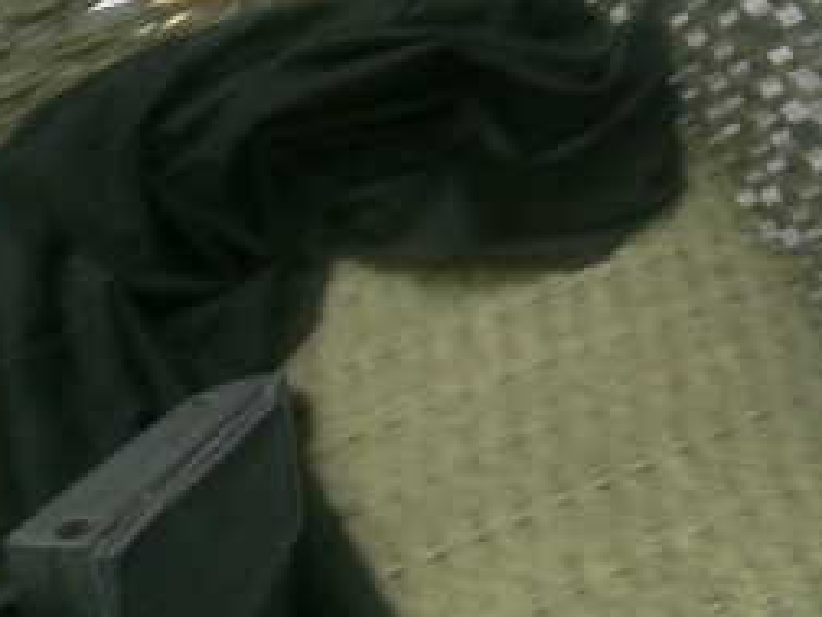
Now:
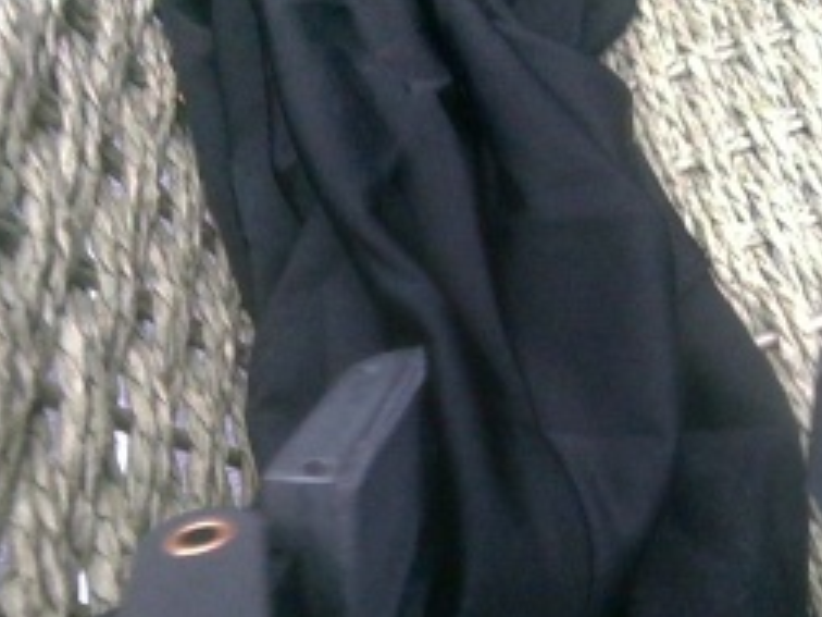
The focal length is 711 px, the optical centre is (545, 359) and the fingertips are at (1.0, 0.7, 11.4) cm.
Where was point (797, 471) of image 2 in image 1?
out of view
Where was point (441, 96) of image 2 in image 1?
[140, 419]
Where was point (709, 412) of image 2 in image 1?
out of view
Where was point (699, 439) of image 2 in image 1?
out of view
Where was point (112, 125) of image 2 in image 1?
out of view
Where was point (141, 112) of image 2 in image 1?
out of view
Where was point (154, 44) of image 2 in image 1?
out of view
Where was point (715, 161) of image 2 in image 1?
[371, 432]
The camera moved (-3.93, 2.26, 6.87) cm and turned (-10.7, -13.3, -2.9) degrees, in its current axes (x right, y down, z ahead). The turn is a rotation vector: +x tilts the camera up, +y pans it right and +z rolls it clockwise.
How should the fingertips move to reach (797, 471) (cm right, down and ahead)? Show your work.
Match in image 1: out of view, so can't triangulate
Estimated depth ~ 10.5 cm
Right of the camera = (x - centre x) * depth / focal length = (797 - 545) * 10.5 / 711 = 3.7 cm
Down from the camera = (y - centre y) * depth / focal length = (471 - 359) * 10.5 / 711 = 1.7 cm
Offset = (right, down, depth) - fingertips = (3.7, 1.7, 10.5) - (1.0, 0.7, 11.4) = (2.7, 1.0, -0.9) cm
Between the fingers? maybe
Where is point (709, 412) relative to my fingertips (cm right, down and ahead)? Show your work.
Match in image 1: out of view, so can't triangulate
Estimated depth ~ 10.7 cm
Right of the camera = (x - centre x) * depth / focal length = (709 - 545) * 10.7 / 711 = 2.5 cm
Down from the camera = (y - centre y) * depth / focal length = (412 - 359) * 10.7 / 711 = 0.8 cm
Offset = (right, down, depth) - fingertips = (2.5, 0.8, 10.7) - (1.0, 0.7, 11.4) = (1.5, 0.1, -0.7) cm
Between the fingers? yes
